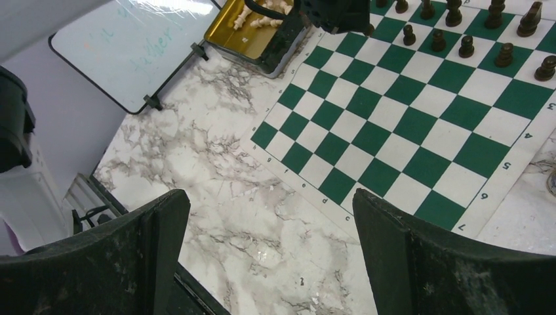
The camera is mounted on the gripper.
the dark turned pawn at pixel (466, 49) separation from fingertips: 31.8 cm
lateral correction for the board at pixel (410, 123): right
the board at pixel (410, 123) forward separation from fingertips along the tool axis: 17.2 cm
